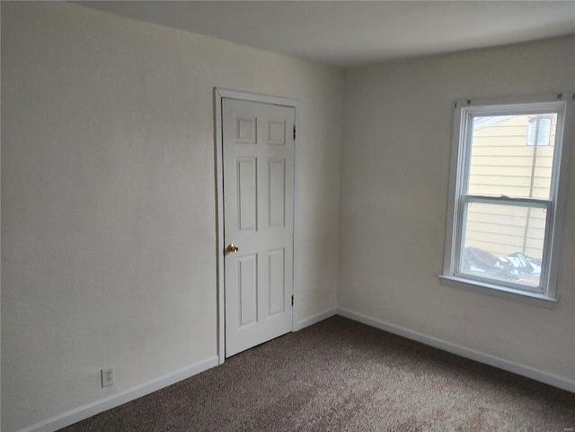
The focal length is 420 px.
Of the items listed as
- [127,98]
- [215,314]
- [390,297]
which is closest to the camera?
[127,98]

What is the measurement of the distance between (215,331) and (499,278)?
2.17 meters

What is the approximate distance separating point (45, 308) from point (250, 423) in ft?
4.36

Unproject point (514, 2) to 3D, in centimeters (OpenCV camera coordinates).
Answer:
(115, -108, 214)

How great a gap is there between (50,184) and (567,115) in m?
3.14

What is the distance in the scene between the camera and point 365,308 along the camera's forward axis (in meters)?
4.01

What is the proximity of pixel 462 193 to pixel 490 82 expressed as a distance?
827 millimetres

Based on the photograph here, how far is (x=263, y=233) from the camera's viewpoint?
3408 mm

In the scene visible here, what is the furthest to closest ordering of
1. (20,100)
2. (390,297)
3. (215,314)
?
(390,297), (215,314), (20,100)

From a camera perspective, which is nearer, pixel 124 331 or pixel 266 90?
pixel 124 331

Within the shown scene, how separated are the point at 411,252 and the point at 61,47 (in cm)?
290

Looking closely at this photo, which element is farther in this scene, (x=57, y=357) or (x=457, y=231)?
(x=457, y=231)

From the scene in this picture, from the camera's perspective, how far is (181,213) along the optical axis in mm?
2852

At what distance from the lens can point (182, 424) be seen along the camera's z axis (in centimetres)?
248

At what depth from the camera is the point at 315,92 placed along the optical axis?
3.67 meters

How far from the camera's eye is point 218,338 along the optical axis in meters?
3.17

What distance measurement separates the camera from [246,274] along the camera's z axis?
3330 millimetres

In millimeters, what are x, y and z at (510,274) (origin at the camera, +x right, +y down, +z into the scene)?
(1652, 435, 3135)

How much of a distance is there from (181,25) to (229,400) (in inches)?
93.6

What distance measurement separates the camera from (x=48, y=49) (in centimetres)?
221

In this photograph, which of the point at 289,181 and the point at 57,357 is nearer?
the point at 57,357

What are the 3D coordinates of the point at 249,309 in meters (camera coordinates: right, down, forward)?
(-0.30, 0.74, 3.38)

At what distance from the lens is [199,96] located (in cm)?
287
